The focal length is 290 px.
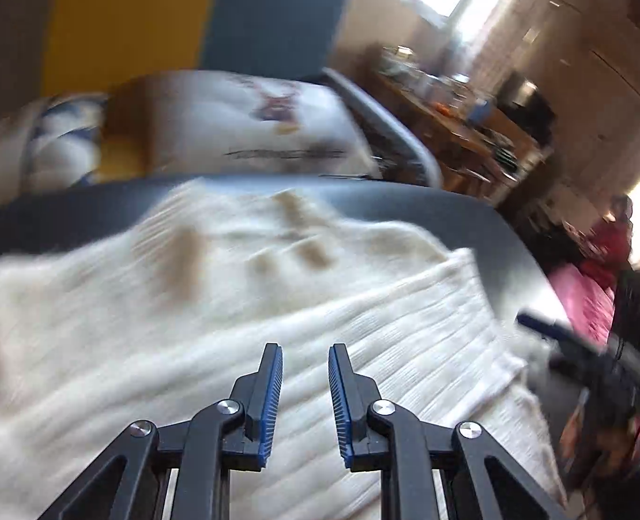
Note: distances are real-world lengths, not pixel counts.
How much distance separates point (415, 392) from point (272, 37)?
2.644 feet

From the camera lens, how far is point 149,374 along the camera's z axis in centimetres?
11.3

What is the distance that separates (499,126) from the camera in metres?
1.631

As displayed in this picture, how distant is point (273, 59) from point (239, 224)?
0.668 meters

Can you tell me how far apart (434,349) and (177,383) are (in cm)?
18.0

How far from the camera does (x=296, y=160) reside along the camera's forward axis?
22.98 inches

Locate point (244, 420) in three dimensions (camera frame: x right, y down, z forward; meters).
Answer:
(-0.021, 0.044, 0.069)

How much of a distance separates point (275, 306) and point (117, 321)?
0.095 m

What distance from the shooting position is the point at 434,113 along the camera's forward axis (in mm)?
960

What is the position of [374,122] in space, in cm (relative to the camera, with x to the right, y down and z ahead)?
(13.8, -34.6, 66.2)

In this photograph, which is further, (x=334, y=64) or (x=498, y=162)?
(x=498, y=162)

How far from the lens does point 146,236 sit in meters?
0.163

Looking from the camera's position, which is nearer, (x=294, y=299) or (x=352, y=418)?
(x=352, y=418)

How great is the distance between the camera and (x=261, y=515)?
0.316 feet

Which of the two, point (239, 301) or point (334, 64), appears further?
point (334, 64)

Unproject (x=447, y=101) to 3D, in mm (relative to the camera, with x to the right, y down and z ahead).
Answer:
(580, -718, 1071)

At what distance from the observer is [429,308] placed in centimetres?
23.2

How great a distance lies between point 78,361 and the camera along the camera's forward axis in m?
0.101

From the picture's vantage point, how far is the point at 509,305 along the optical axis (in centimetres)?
35.0

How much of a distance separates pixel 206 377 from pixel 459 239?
386 millimetres

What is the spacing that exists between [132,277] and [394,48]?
1427 mm

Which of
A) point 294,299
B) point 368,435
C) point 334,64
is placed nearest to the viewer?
point 368,435

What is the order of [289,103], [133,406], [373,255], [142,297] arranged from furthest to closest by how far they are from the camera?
1. [289,103]
2. [373,255]
3. [142,297]
4. [133,406]
